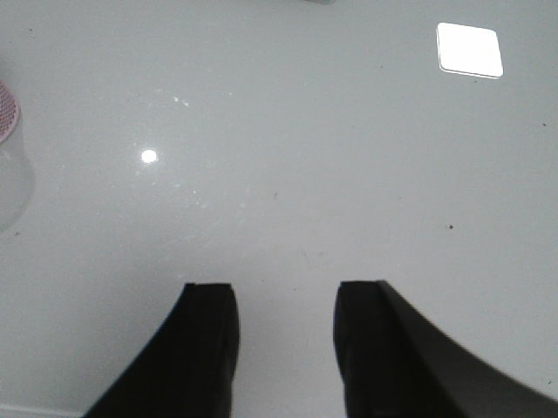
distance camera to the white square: 46.5 cm
